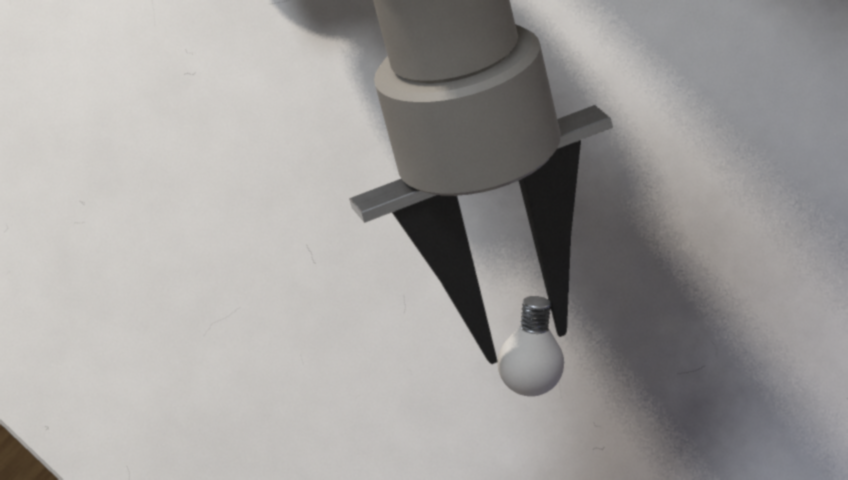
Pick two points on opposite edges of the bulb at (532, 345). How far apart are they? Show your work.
Real size ≈ 2.7 cm
Edges: (499, 354), (555, 340)
Size in pixels = √((555 - 499)² + (354 - 340)²) = 58 px
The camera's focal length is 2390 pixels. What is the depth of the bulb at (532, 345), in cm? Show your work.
Distance = focal length × real size / size in pixels = 2390 × 2.7 / 58 = 111.3 cm
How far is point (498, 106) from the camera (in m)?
1.045
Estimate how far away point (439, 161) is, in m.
1.057
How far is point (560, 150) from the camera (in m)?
1.101
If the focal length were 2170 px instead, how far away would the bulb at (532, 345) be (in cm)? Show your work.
Distance = focal length × real size / size in pixels = 2170 × 2.7 / 58 = 101.0 cm
